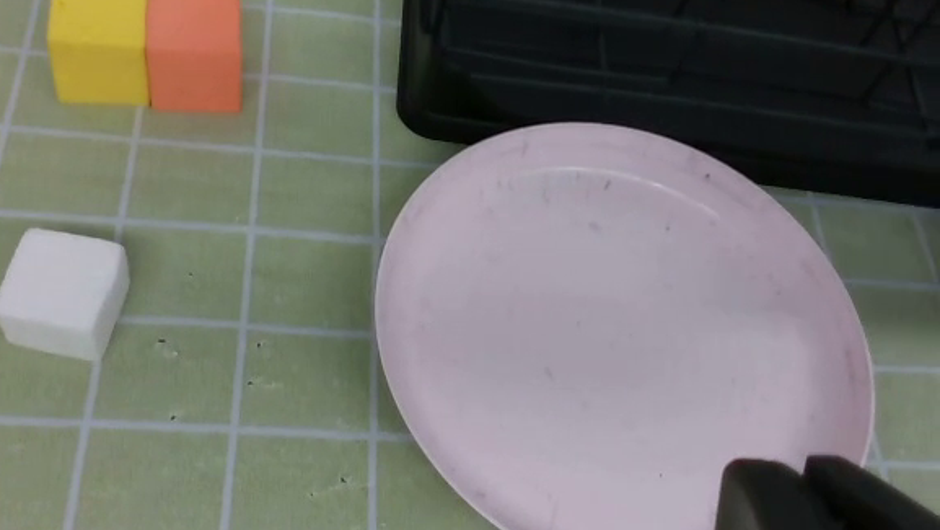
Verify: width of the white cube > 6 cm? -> No.
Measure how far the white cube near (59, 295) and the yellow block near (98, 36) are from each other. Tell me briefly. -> Estimated: 11.1 cm.
